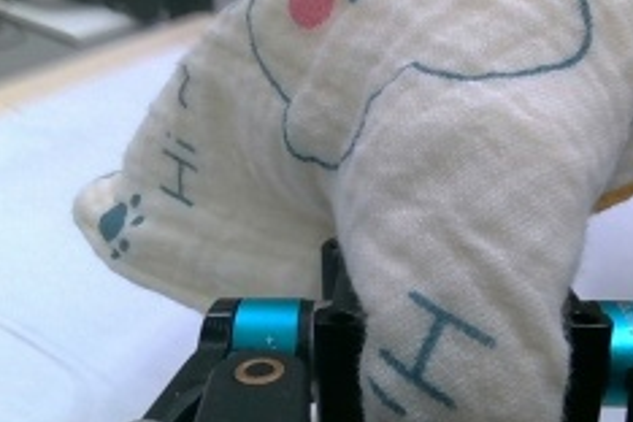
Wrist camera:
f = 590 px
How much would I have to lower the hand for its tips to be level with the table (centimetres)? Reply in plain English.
The tool tip's height over the table is 13.4 centimeters.

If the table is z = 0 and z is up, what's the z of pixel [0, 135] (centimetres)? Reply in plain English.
Pixel [0, 135] is 0.0 centimeters above the table.

